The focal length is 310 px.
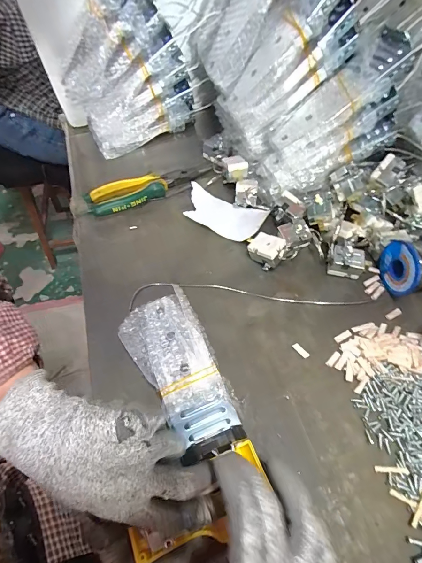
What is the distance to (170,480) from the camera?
0.20 metres

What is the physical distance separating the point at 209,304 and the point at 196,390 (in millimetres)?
112

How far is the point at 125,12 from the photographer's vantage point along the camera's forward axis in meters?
0.41

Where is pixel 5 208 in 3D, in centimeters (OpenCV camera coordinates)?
(-104.0, -36.1, 160.7)

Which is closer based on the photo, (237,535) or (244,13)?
(237,535)

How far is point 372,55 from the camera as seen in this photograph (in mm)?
362

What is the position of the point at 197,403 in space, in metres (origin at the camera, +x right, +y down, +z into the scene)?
(-0.012, 0.113, 0.275)

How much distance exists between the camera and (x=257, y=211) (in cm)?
43.2

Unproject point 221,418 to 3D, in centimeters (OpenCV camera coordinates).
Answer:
(1.0, 12.6, 27.3)

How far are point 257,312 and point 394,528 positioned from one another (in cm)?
23.2

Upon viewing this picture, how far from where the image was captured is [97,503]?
0.653 feet

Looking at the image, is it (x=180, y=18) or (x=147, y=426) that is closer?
(x=147, y=426)

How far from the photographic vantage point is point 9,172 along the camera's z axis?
0.96 meters

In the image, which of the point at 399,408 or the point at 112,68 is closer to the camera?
the point at 399,408

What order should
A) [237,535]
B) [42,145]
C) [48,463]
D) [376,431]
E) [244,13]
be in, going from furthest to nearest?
[42,145], [244,13], [376,431], [48,463], [237,535]

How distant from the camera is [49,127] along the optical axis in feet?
2.83

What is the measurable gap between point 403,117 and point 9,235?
5.263ft

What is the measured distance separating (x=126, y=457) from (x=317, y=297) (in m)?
0.27

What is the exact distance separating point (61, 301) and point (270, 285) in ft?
3.62

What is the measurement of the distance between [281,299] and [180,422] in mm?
185

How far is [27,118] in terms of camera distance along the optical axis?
0.85 metres

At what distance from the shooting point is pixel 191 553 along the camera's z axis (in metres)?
0.24

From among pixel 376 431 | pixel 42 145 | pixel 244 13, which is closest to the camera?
pixel 376 431
